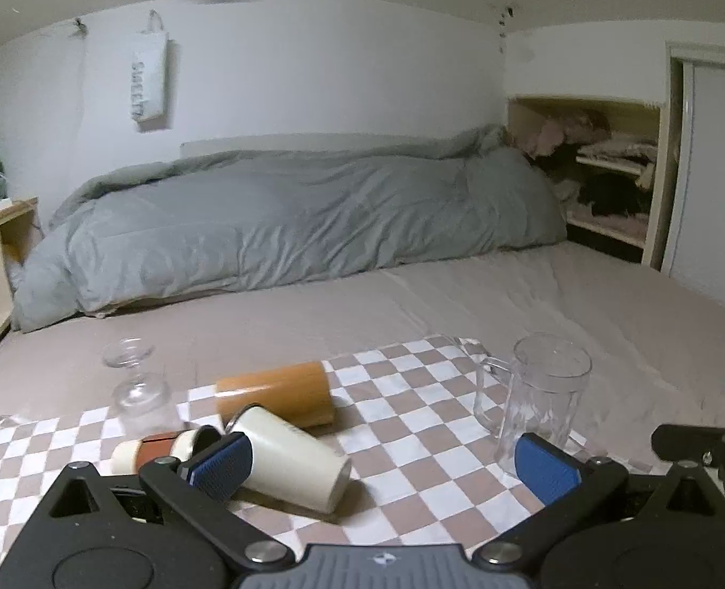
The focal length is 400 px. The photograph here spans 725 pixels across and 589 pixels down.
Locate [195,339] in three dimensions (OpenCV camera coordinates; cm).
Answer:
(-35.6, 8.8, 79.5)

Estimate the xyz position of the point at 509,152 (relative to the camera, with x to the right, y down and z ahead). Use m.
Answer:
(0.615, -0.624, 1.563)

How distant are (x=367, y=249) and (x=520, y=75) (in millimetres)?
1184

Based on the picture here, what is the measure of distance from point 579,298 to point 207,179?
113.2 centimetres

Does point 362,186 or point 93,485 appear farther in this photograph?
point 362,186

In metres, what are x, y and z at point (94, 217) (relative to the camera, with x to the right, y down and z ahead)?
(-0.755, -0.239, 0.928)

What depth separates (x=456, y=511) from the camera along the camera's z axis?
315mm

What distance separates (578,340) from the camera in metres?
0.758

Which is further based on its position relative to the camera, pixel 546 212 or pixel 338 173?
pixel 546 212

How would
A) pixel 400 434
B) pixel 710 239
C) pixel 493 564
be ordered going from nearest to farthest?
pixel 493 564
pixel 400 434
pixel 710 239

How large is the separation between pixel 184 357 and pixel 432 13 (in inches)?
62.42

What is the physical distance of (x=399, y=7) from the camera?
1.305m

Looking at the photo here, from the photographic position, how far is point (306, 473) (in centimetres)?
30.3

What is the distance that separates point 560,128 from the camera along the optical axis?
1.505 metres

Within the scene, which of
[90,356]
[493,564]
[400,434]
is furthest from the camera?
[90,356]

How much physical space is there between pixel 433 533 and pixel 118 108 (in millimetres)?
1455

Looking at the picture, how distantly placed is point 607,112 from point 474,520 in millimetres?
1786

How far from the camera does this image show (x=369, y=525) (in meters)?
0.305

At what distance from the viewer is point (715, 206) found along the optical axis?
0.905m

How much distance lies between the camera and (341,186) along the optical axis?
1.259 meters

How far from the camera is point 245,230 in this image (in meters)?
1.045

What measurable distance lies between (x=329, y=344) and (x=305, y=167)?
738mm

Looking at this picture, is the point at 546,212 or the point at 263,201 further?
the point at 546,212
